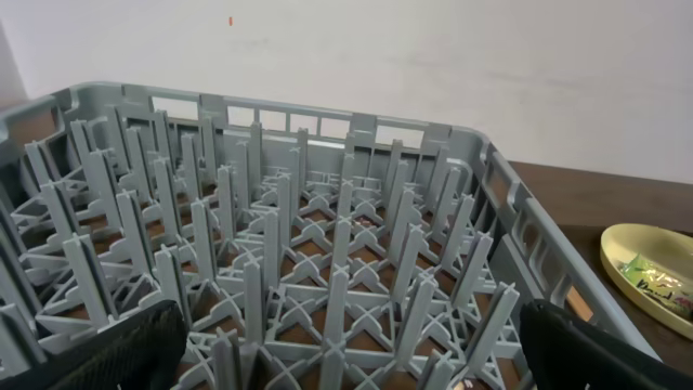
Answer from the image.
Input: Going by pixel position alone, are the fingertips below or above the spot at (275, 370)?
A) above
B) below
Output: A)
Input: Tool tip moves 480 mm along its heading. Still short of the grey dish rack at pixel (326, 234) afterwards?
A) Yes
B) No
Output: B)
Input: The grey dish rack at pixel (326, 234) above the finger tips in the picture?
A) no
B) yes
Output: B)
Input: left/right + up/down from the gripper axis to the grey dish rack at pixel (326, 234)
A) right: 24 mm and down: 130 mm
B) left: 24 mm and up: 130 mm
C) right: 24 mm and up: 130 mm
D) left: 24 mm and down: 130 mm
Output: D)
